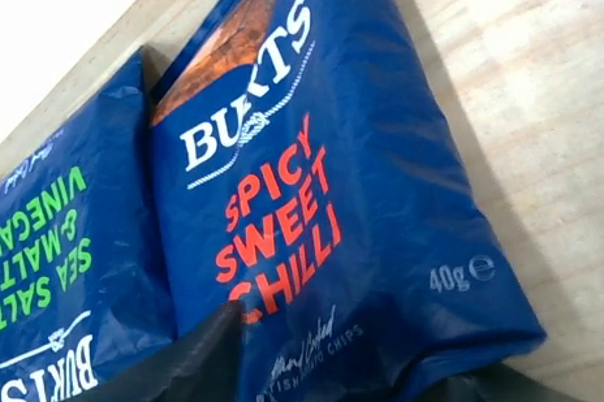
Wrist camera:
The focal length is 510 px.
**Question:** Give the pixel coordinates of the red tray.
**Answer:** Not found

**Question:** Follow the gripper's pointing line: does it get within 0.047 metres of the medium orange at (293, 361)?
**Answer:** Not in frame

